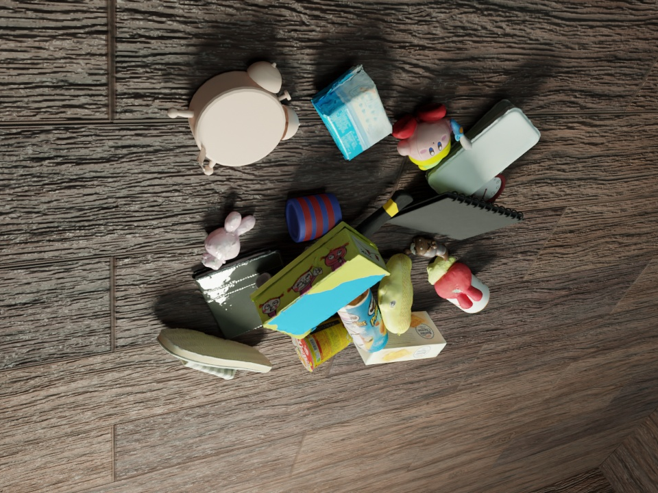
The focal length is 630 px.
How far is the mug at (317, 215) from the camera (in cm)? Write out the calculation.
Endpoints: (286, 222), (341, 212)
Actual size ≈ 9.7 cm
Apparent size = √((341 − 286)² + (222 − 212)²) = 56 px
Depth = focal length × actual size ÷ apparent size = 630 × 9.7 ÷ 56 = 109.1 cm
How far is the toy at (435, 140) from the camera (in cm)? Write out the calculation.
Endpoints: (398, 153), (456, 122)
Actual size ≈ 11.3 cm
Apparent size = √((456 − 398)² + (153 − 122)²) = 66 px
Depth = focal length × actual size ÷ apparent size = 630 × 11.3 ÷ 66 = 107.9 cm
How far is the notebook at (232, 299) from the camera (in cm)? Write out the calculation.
Endpoints: (200, 291), (283, 264)
Actual size ≈ 16.6 cm
Apparent size = √((283 − 200)² + (291 − 264)²) = 87 px
Depth = focal length × actual size ÷ apparent size = 630 × 16.6 ÷ 87 = 120.2 cm
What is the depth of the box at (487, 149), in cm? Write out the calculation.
Endpoints: (437, 193), (524, 114)
Actual size ≈ 21.3 cm
Apparent size = √((524 − 437)² + (193 − 114)²) = 118 px
Depth = focal length × actual size ÷ apparent size = 630 × 21.3 ÷ 118 = 113.7 cm
